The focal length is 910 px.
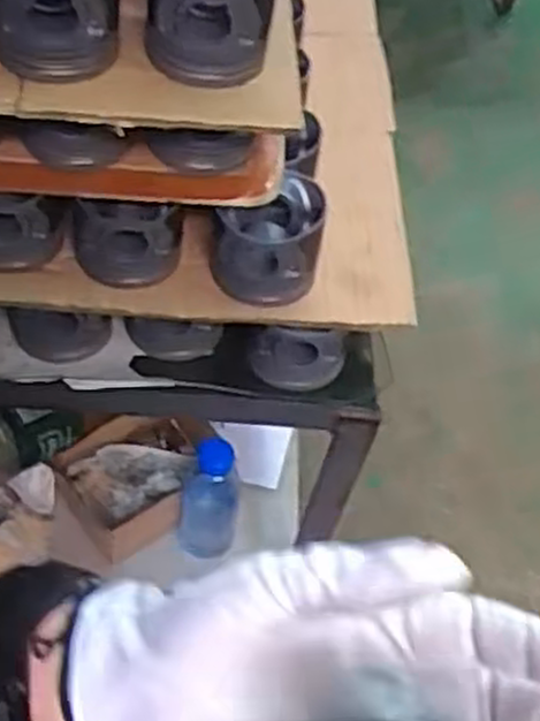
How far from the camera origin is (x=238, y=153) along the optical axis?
72.2cm

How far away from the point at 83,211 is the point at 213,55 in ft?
0.502

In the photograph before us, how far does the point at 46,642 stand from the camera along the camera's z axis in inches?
13.08

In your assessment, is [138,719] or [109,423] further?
[109,423]

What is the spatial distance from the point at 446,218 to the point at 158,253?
150.0 centimetres

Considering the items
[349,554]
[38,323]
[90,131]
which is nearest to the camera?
[349,554]

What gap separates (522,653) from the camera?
0.941ft

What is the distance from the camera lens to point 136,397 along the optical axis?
0.776m

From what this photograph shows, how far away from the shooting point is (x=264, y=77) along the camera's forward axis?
638 millimetres

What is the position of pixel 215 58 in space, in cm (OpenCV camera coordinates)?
(-3.8, -20.8, 62.7)

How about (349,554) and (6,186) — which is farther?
(6,186)

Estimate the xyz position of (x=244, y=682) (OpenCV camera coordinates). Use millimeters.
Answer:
(-8, 103, 288)

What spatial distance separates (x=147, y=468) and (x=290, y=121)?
0.632 metres

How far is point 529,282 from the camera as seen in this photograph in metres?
2.013

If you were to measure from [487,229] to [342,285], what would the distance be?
58.05 inches

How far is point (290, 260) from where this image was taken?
2.312 feet

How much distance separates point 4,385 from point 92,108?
0.877ft

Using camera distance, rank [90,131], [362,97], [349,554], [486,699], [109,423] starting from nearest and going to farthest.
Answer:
[349,554]
[486,699]
[90,131]
[362,97]
[109,423]

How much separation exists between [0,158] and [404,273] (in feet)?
1.133

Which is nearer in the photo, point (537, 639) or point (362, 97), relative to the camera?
point (537, 639)

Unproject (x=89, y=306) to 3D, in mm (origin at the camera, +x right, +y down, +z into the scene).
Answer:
(-146, -43, 727)

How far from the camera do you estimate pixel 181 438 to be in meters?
1.235

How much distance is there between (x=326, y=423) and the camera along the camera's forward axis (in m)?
0.798
